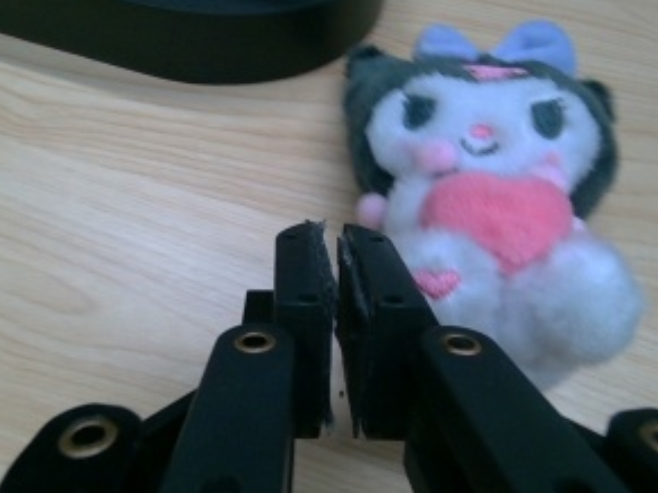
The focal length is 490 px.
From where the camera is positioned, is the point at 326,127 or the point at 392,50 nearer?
the point at 326,127

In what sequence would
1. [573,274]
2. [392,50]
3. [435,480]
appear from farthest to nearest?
[392,50] > [573,274] > [435,480]

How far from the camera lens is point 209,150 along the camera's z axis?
0.166m

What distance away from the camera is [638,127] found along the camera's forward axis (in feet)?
0.664

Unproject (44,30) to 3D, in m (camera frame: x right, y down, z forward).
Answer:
(-0.108, -0.082, 0.177)

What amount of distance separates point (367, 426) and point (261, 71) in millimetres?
144

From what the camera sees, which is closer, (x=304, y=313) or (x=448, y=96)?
(x=304, y=313)

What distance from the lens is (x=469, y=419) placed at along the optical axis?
2.28 inches

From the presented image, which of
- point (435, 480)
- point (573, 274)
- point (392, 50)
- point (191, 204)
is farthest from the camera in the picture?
point (392, 50)

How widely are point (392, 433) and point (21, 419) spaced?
0.091m

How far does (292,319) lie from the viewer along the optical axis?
76 mm

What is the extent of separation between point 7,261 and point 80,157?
1.68 inches

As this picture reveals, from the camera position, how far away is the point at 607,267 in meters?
0.090

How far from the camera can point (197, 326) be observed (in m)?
0.130

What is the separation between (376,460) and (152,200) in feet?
0.327

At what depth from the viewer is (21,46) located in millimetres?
182

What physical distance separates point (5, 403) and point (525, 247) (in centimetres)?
12.3

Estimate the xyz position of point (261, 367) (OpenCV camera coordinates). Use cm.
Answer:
(-0.9, 1.6, 6.5)

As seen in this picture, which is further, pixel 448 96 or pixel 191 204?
pixel 191 204

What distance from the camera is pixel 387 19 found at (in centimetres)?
22.2

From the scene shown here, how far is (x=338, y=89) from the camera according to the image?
19.2 cm

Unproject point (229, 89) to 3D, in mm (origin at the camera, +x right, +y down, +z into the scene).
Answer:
(-38, -60, 184)
